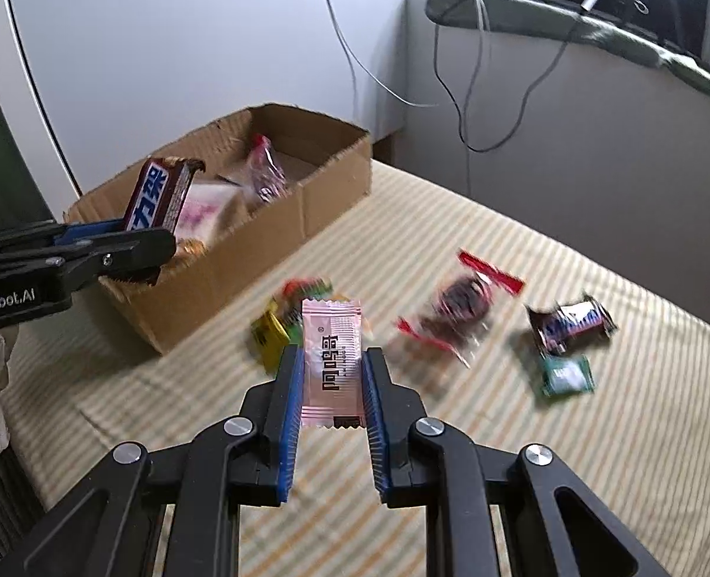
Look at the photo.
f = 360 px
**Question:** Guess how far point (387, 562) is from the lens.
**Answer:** Somewhere near 14.9 centimetres.

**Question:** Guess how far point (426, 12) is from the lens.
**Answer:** Somewhere near 50.3 centimetres.

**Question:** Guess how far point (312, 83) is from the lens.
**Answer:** Somewhere near 48.9 centimetres.

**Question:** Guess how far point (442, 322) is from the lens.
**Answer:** Somewhere near 22.5 centimetres.

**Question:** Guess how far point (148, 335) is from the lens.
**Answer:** Somewhere near 21.0 centimetres.

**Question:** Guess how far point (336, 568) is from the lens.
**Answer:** Somewhere near 14.7 centimetres.

